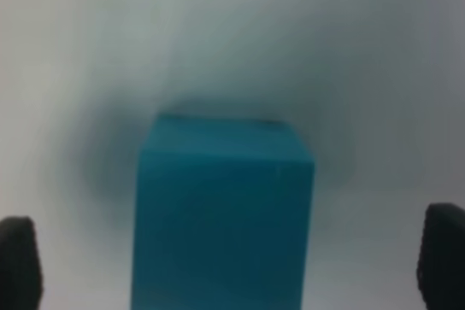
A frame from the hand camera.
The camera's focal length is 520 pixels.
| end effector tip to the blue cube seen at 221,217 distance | 7 millimetres |
